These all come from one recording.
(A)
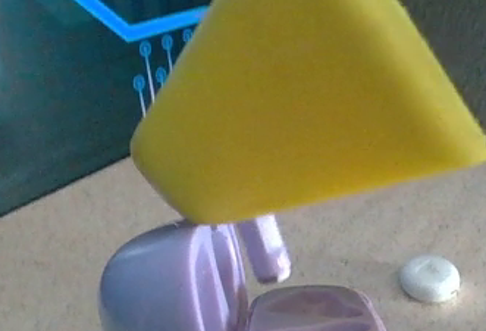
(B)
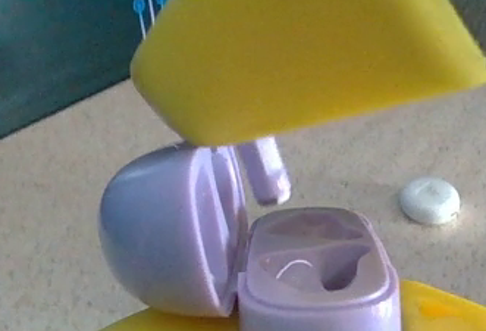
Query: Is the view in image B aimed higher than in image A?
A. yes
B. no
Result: B
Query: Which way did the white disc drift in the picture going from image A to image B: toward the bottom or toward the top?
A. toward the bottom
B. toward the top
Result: B
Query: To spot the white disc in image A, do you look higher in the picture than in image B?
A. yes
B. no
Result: B
